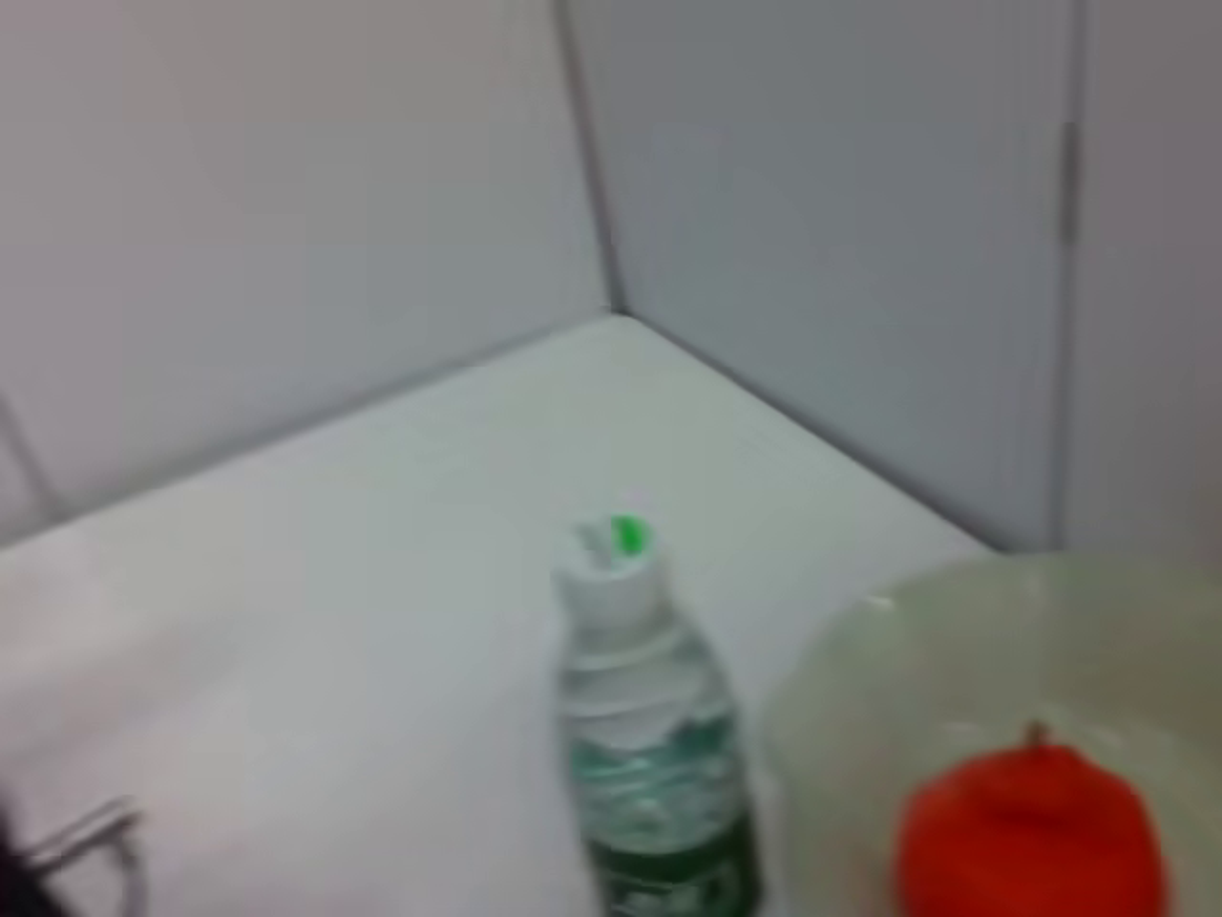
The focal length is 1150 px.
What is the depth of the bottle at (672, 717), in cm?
35.5
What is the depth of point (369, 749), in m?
0.522
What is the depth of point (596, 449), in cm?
70.3
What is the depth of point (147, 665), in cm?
59.4
